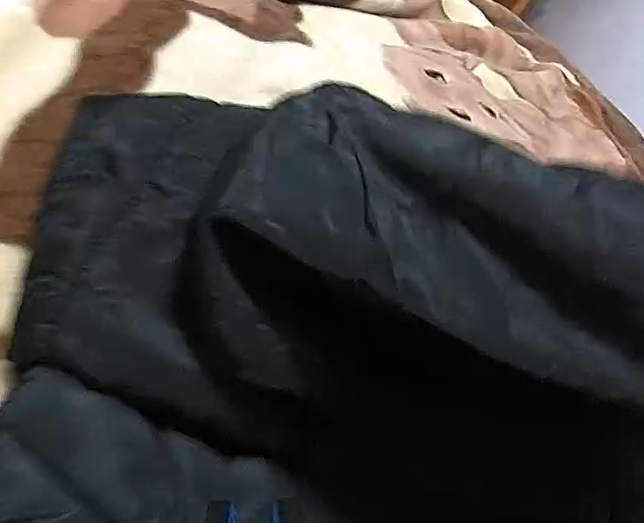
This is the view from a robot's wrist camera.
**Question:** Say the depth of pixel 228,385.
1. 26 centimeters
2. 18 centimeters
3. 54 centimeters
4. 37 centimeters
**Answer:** 2. 18 centimeters

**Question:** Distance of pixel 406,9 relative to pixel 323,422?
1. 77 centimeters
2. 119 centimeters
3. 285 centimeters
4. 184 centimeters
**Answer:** 1. 77 centimeters

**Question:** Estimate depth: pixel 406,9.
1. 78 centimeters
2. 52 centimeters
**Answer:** 1. 78 centimeters

